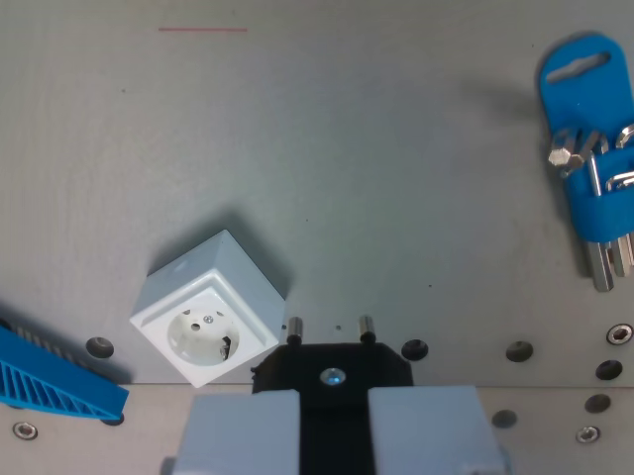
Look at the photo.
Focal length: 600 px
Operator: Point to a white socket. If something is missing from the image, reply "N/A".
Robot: (209, 308)
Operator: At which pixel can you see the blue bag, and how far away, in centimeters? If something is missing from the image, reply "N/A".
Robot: N/A
